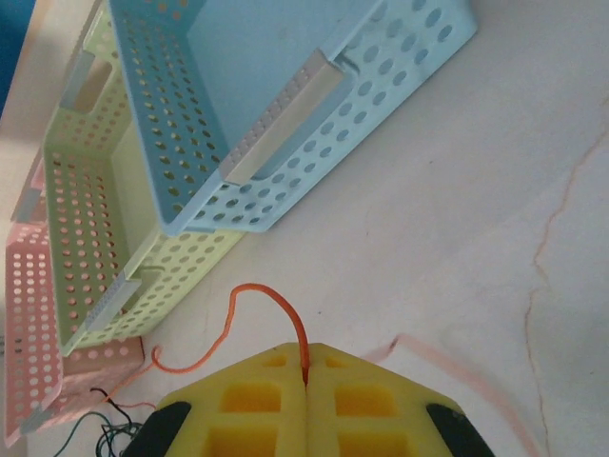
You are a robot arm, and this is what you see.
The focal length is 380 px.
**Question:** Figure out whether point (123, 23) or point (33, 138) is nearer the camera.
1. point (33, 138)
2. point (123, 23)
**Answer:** 2

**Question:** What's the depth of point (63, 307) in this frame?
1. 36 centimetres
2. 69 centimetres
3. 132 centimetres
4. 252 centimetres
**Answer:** 1

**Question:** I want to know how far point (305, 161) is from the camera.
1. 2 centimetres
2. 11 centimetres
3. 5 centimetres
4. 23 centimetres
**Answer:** 4

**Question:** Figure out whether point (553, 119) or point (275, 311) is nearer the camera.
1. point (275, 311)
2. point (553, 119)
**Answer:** 2

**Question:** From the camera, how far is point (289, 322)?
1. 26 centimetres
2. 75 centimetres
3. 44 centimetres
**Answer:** 1

